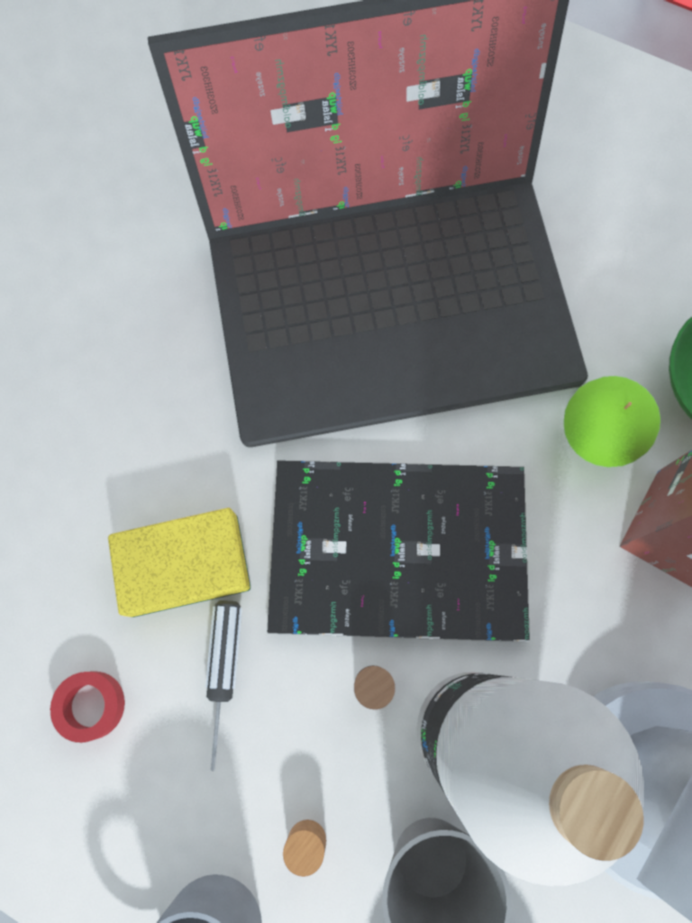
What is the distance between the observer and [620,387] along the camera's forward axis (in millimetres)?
567

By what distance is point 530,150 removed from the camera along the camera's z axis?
644 millimetres

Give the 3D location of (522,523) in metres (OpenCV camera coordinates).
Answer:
(0.142, 0.050, 0.593)

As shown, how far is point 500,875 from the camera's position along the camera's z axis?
17.78 inches

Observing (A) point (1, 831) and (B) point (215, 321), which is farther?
(B) point (215, 321)

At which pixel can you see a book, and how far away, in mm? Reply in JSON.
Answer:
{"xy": [399, 551], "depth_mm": 589}

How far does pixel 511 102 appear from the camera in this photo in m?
0.60

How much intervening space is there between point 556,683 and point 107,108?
0.67 metres

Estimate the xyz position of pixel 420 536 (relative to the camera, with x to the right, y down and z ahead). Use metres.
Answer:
(0.060, 0.061, 0.592)

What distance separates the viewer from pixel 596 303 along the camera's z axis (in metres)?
0.66

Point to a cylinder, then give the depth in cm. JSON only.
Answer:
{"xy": [305, 848], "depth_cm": 51.3}

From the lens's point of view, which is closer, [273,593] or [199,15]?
[273,593]

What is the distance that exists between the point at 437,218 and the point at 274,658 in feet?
1.35

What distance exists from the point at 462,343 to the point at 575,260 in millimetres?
138

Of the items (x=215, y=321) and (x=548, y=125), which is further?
(x=548, y=125)

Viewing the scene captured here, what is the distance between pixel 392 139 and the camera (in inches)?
23.91

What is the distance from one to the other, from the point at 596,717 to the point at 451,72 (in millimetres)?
476

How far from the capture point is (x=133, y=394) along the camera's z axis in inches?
25.28

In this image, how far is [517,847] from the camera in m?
0.31
